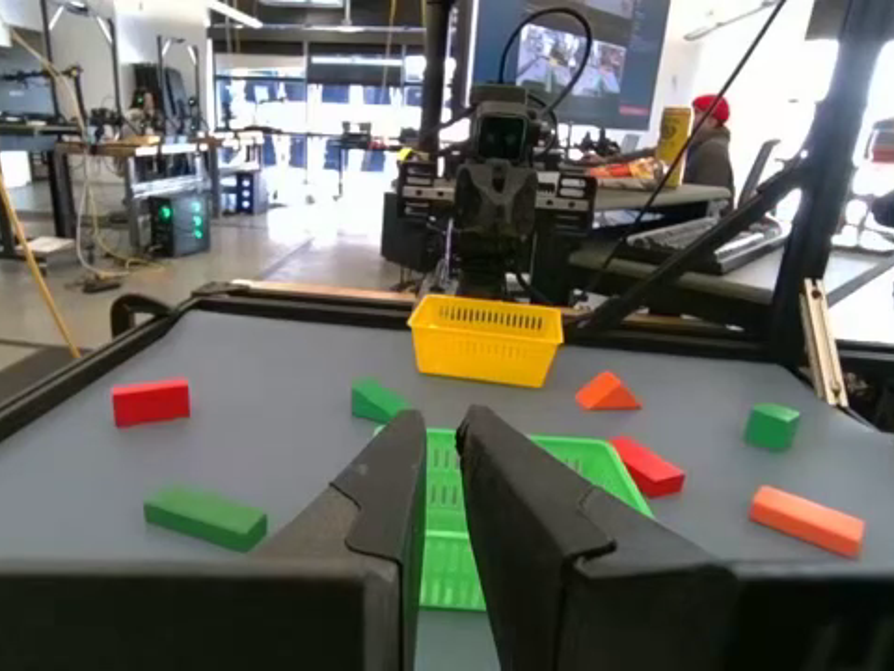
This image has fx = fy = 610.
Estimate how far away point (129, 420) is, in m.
0.492
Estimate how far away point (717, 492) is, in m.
0.442
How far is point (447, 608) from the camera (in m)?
0.322
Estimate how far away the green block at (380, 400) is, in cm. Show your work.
Physical size: about 4.4 cm
Opposite edges: (352, 400), (403, 400)
Size in pixels = 403 - 352 = 51 px
Distance = focal length * physical size / size in pixels = 610 * 4.4 / 51 = 52.6 cm
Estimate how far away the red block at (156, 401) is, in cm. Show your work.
Physical size: about 5.8 cm
Opposite edges: (115, 407), (188, 397)
Size in pixels = sqrt((188 - 115)^2 + (407 - 397)^2) = 74 px
Distance = focal length * physical size / size in pixels = 610 * 5.8 / 74 = 47.8 cm
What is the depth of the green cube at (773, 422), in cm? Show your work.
Physical size: about 3.8 cm
Opposite edges: (765, 448), (779, 406)
Size in pixels = sqrt((779 - 765)^2 + (448 - 406)^2) = 44 px
Distance = focal length * physical size / size in pixels = 610 * 3.8 / 44 = 52.7 cm
